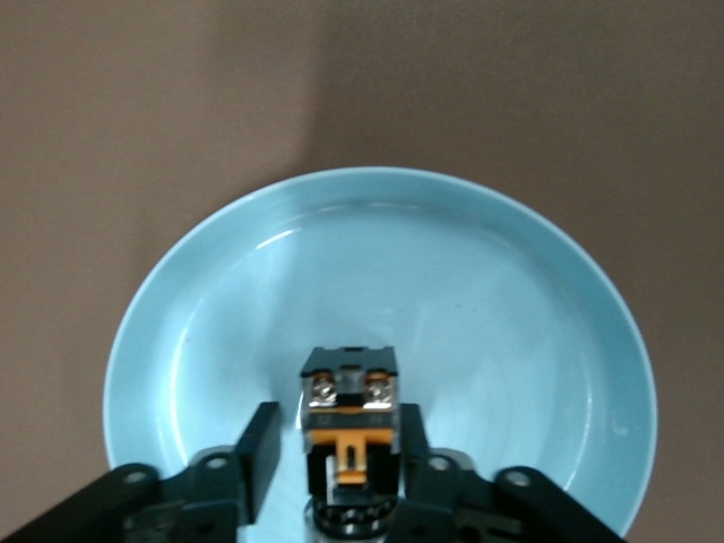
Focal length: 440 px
- If you measured straight from the orange switch at (351, 390) to the light blue plate at (453, 259) with a ruler, what would you get, in centimeters? Roughly is fine. Number only.
= 5
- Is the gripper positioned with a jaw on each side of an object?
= Yes, a black jaw is positioned on each side of a small object.
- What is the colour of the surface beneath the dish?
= The surface is brown.
- In this picture, how far from the camera is the orange switch at (351, 390), in centimeters? Roughly is fine. Number only.
= 13
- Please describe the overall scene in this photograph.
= A round, light blue plate rests on a plain brown surface. Two black gripper jaws extend from the bottom of the view on either side of a small black and orange component with metal screws. A soft shadow falls across the surface behind the plate.
- Find the depth of the light blue plate at (453, 259). In centimeters, please. Roughly is fine. Number only.
= 14
